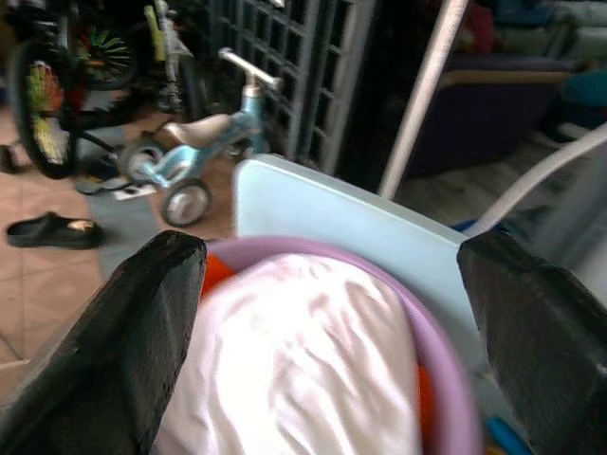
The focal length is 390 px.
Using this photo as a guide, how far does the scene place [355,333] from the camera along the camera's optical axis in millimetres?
362

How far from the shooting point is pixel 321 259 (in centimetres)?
44.3

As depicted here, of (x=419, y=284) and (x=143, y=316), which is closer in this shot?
(x=143, y=316)

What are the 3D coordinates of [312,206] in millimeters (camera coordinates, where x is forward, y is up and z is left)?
(466, 19, -12)

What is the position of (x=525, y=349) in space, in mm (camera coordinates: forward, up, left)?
(75, -25, -44)

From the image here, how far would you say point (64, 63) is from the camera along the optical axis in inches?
49.72

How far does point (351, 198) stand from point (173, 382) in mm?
374

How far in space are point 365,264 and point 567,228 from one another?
41.2 cm

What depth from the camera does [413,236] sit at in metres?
0.427

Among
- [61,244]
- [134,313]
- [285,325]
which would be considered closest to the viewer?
[134,313]

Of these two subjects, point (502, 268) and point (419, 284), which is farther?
point (419, 284)

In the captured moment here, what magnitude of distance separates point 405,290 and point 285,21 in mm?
1057

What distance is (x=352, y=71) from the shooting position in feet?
3.322

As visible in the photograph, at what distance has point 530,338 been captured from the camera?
2.87 inches

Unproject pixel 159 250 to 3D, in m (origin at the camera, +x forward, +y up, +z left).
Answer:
(0.082, -0.006, 0.030)

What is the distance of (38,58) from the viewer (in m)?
1.142

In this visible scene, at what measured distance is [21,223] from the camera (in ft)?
3.547

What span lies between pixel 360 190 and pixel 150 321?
0.405 meters

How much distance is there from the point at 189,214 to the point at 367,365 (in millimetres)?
938

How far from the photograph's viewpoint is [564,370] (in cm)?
6.5

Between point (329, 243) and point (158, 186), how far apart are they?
3.309 feet

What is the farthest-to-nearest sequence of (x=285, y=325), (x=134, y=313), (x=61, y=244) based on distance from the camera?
1. (x=61, y=244)
2. (x=285, y=325)
3. (x=134, y=313)

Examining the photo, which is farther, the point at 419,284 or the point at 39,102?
the point at 39,102
